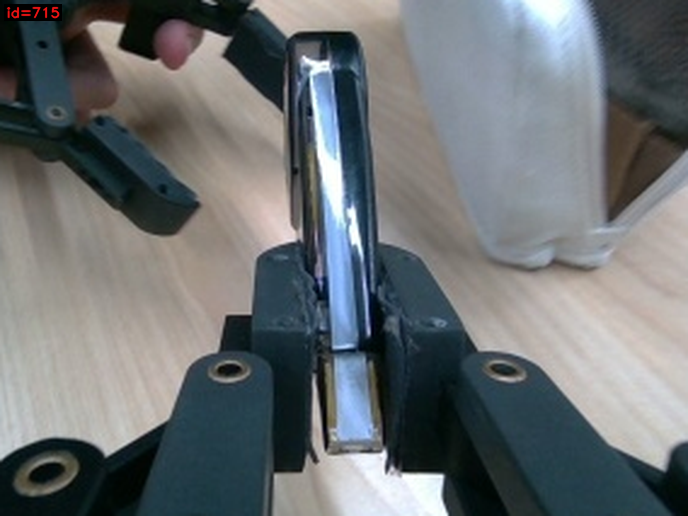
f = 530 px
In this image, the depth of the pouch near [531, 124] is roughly 147 mm.
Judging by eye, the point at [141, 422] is 152 mm from the camera.
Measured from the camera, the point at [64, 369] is 163 mm away.
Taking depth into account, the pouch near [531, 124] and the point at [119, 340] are 143 mm apart.
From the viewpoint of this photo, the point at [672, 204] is 216 mm away.
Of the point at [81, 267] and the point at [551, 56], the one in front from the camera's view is the point at [551, 56].
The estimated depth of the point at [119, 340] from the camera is 171 mm.
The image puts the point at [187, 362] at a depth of 166 mm.
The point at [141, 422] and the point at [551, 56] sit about 149 mm from each other.
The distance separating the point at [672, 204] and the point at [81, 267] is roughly 229 mm.
